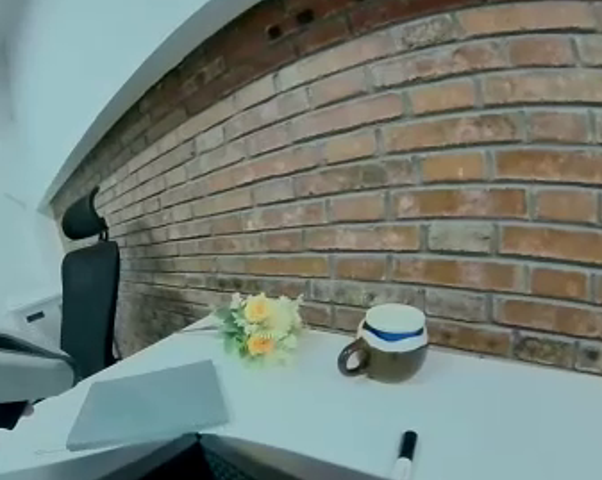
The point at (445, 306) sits 50.8cm from the camera.
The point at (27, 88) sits 118.4cm from the camera.
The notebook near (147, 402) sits 29.7cm from the camera.
